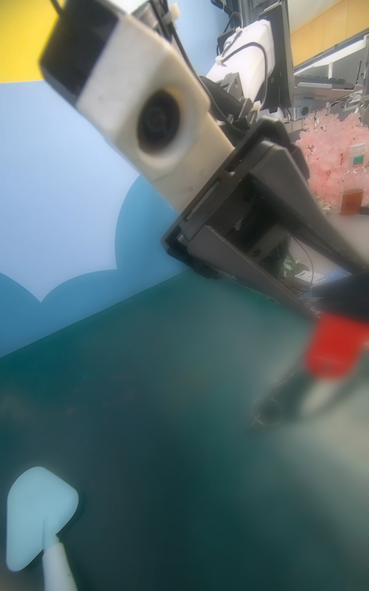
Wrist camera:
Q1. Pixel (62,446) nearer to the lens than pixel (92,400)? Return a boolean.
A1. True

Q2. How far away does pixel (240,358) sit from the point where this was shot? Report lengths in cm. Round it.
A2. 36

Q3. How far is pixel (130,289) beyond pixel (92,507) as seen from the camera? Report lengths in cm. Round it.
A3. 40

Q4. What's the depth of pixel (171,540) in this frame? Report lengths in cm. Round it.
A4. 21

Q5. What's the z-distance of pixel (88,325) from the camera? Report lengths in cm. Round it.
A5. 56

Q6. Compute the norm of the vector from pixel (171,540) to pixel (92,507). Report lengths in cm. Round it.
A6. 10

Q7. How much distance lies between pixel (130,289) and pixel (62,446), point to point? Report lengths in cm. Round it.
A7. 42

